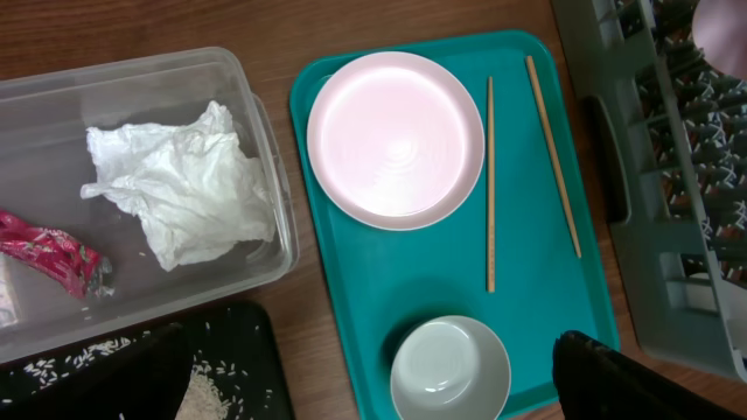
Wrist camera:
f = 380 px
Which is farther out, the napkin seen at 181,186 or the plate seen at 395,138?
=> plate
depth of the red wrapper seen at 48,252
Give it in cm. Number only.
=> 32.2
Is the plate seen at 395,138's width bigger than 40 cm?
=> No
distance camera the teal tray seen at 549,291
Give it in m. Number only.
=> 0.431
